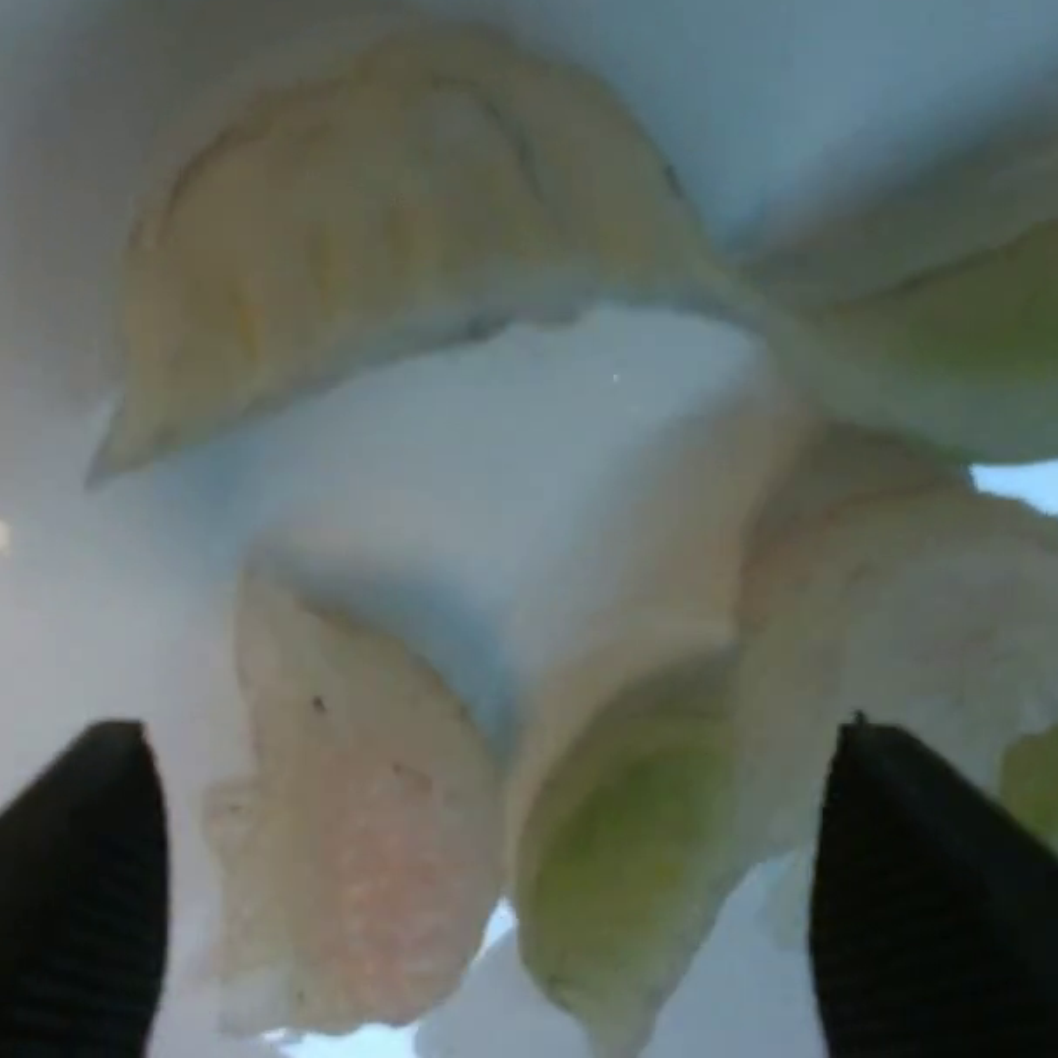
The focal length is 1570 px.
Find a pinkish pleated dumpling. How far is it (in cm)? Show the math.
Position in the image: (356, 851)
Endpoints: (206, 798), (499, 798)
Apparent size = 499 - 206 = 293 px
Physical size: about 2.6 cm
Depth = focal length * physical size / apparent size = 1570 * 2.6 / 293 = 13.9 cm
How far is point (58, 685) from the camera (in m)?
0.131
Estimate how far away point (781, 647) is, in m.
0.135
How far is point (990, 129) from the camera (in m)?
0.128
